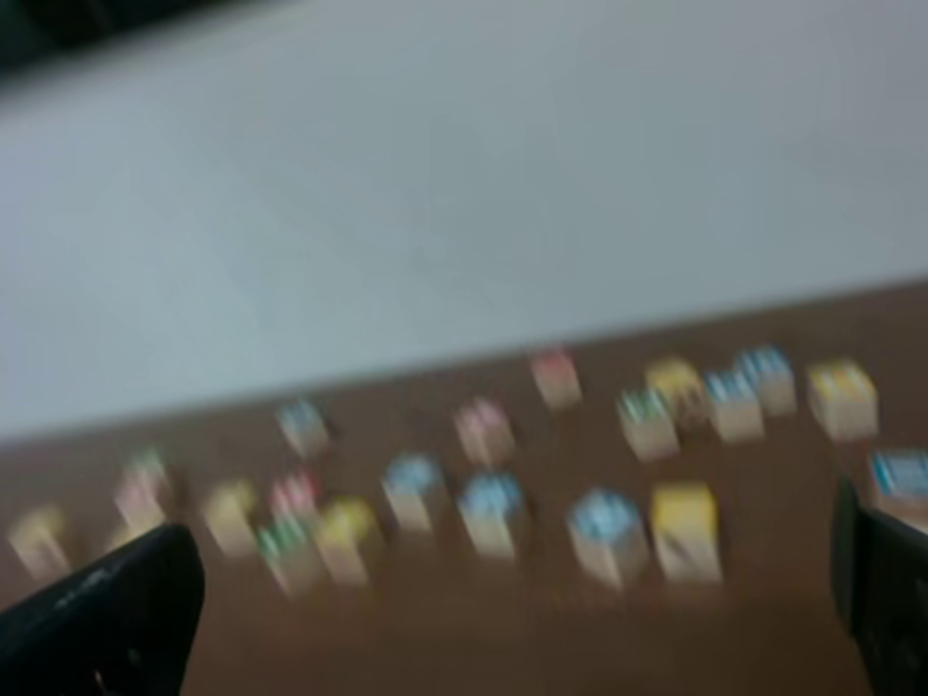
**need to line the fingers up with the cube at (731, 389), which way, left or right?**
right

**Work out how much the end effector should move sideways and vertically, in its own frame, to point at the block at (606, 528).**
52 mm to the right, 160 mm down

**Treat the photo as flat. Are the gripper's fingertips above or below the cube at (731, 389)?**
below

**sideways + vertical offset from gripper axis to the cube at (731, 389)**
152 mm to the right, 137 mm down

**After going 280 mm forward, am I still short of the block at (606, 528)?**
no

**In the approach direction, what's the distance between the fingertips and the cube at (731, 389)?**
roughly 312 mm

